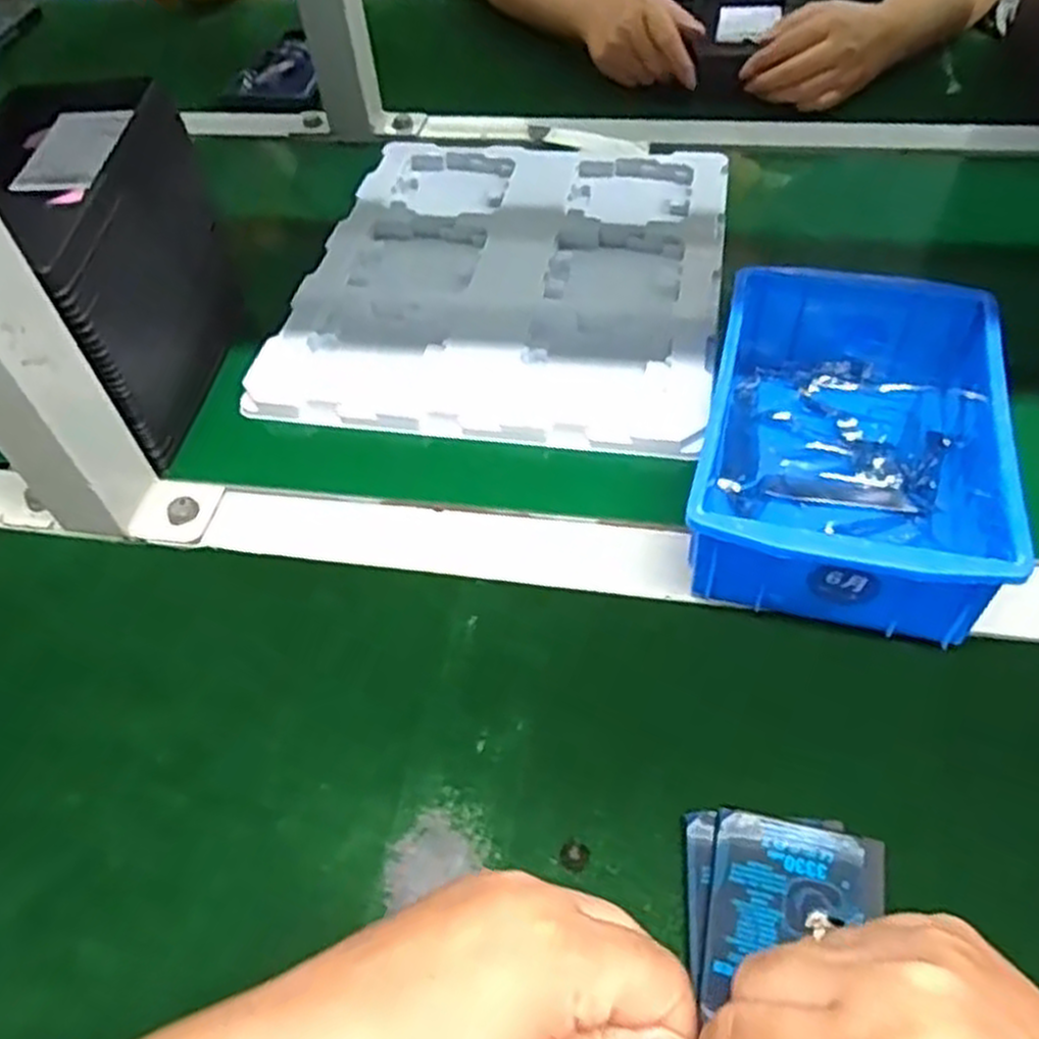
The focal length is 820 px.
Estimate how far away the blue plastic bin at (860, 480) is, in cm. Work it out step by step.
Opposite edges: (867, 274), (867, 630)
Physical size ~ 17.6 cm
Size in the image = 630 - 274 = 356 px
Depth = focal length * physical size / size in the image = 820 * 17.6 / 356 = 40.5 cm
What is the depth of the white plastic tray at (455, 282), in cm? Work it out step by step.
Opposite edges: (253, 359), (711, 399)
Physical size ~ 31.7 cm
Size in the image = sqrt((711 - 253)**2 + (399 - 359)**2) = 460 px
Depth = focal length * physical size / size in the image = 820 * 31.7 / 460 = 56.5 cm
